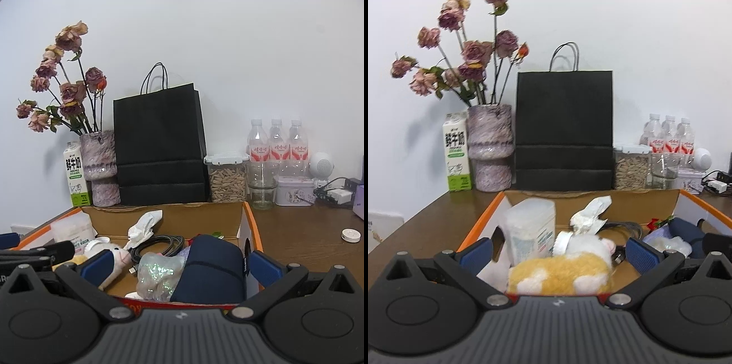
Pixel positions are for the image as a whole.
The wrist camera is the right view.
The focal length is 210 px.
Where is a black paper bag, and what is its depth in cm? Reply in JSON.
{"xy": [564, 129], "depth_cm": 51.9}
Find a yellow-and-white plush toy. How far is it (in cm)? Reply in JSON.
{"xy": [561, 273], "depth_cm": 17.5}
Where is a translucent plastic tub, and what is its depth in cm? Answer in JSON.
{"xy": [532, 227], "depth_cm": 22.6}
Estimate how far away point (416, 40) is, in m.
0.510
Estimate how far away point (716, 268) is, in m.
0.074
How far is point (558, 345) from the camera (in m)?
0.041
